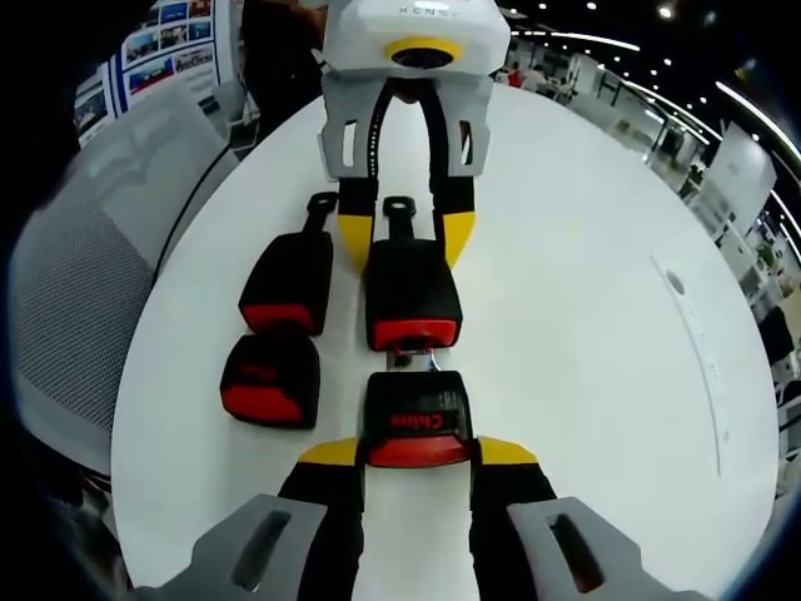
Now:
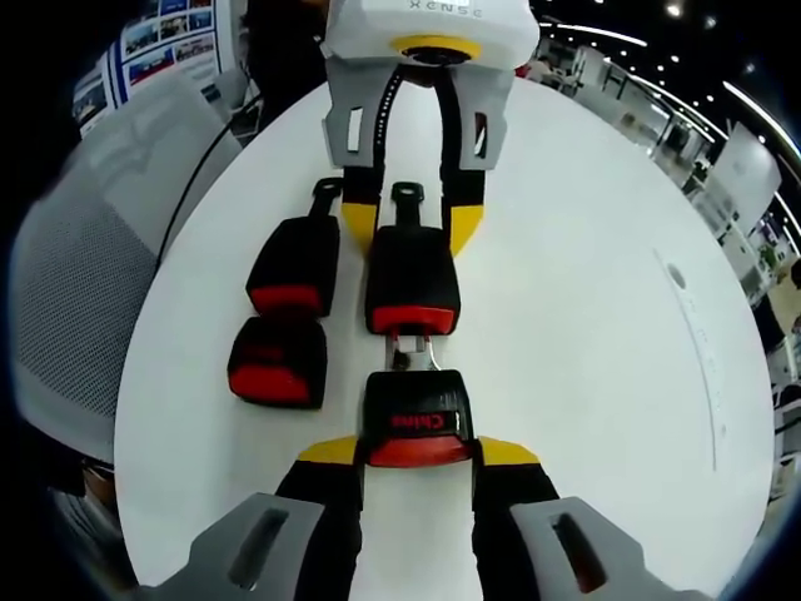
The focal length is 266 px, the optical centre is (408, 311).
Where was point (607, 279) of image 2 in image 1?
[604, 291]
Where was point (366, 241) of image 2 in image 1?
[362, 253]
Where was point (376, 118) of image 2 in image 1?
[369, 130]
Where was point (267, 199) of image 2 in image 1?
[262, 214]
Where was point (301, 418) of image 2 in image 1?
[293, 437]
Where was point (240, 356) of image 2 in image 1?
[233, 374]
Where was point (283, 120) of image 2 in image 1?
[279, 132]
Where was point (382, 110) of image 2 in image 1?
[374, 122]
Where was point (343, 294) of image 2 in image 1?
[336, 312]
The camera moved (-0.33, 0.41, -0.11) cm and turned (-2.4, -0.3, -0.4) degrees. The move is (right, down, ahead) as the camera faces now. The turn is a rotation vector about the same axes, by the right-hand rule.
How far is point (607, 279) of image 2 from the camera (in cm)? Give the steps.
Match in image 1: (604, 291)
Lens distortion: too large to triangulate
Estimated depth ≈ 20.2 cm
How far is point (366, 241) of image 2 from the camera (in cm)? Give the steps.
Match in image 1: (362, 253)
Lens distortion: small
With the camera's turn undone = (362, 253) rotated by (2.4, 0.3, 0.4) degrees = (363, 241)
Shift in x = 363 - 366 = -3 px, too small to triangulate
Estimated depth ≈ 17.0 cm
